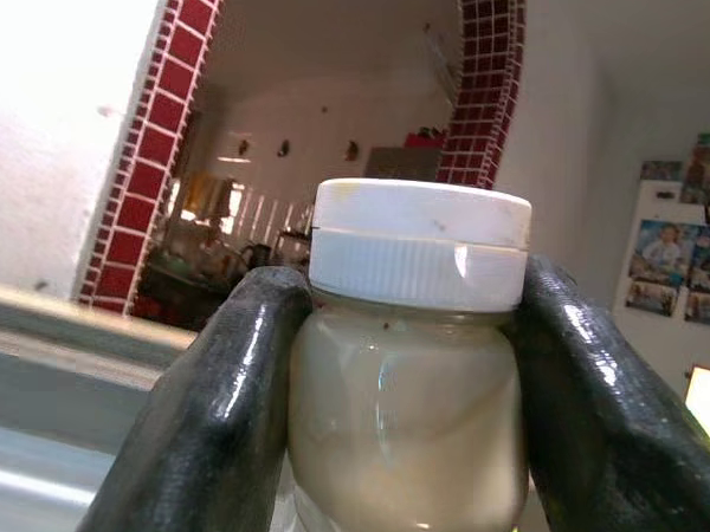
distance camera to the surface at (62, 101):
61.0 centimeters
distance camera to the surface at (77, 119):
62.0 centimeters
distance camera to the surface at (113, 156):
64.5 centimeters
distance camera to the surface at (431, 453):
6.9 centimeters
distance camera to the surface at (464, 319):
7.0 centimeters
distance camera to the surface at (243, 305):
7.4 centimeters
